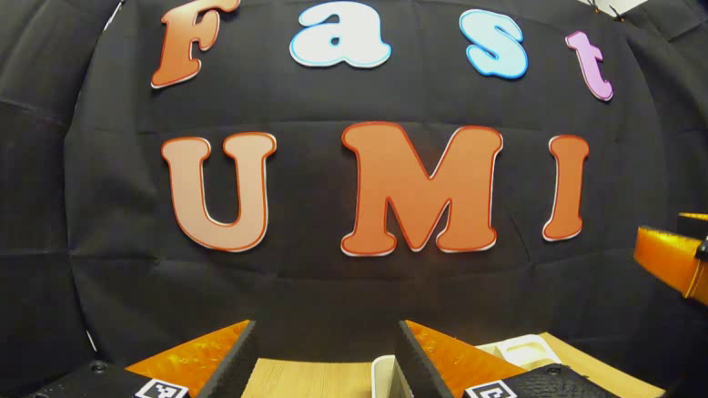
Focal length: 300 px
Prompt: Work out how far the spot at pixel x=288, y=78 is from the camera's viewpoint.
Response: 62.0 cm

Prompt: Where along the depth axis is the spot at pixel x=378, y=150, counting from the camera?
Response: 61.6 cm

Prompt: What's the camera's distance to the spot at pixel x=402, y=22?
Response: 61.0 cm

Prompt: What's the distance from my viewpoint to the spot at pixel x=310, y=199?
Response: 63.8 cm

